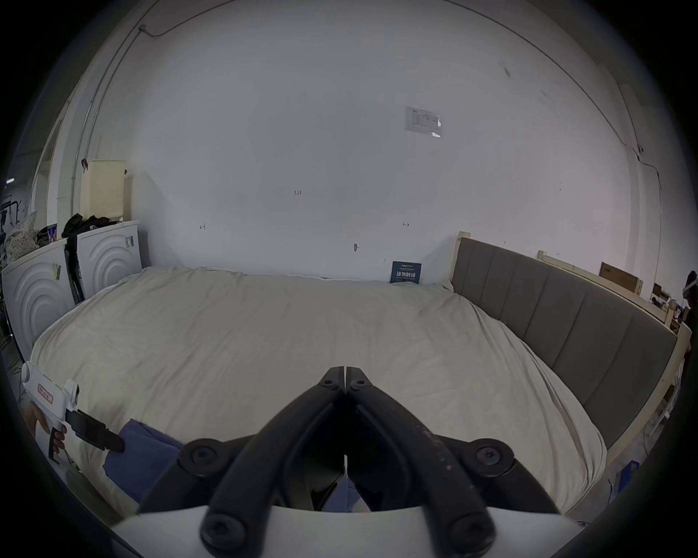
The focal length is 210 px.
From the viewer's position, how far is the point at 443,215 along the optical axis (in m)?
1.077

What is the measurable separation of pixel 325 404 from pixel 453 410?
1.364ft

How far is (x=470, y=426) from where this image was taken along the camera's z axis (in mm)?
296

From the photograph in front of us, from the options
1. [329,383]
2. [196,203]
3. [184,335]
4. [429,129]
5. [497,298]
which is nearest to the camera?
[329,383]

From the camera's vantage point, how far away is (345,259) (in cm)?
115.2

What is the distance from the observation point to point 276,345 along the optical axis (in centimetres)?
52.2

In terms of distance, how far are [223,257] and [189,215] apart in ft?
1.275

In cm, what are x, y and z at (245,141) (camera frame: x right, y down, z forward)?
(-60.0, -80.0, 92.4)

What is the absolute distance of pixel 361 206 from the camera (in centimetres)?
106.3

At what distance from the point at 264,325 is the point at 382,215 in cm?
81.9

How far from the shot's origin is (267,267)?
1158 mm

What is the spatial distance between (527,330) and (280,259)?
1202mm

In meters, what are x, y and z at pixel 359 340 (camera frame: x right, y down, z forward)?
(0.030, 0.175, 0.579)

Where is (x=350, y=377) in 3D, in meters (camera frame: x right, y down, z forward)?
(0.001, 0.049, 0.097)

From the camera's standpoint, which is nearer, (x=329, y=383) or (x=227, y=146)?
(x=329, y=383)

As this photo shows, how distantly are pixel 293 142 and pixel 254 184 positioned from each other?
321 mm

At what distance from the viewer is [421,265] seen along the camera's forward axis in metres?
1.167

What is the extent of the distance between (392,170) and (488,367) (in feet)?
3.316

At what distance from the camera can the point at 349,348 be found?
54.1 cm

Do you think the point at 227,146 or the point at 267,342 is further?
the point at 227,146

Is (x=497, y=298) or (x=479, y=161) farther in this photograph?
(x=479, y=161)

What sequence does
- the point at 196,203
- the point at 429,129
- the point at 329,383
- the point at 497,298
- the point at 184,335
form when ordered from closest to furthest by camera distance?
1. the point at 329,383
2. the point at 184,335
3. the point at 497,298
4. the point at 429,129
5. the point at 196,203

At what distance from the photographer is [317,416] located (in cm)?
6.6
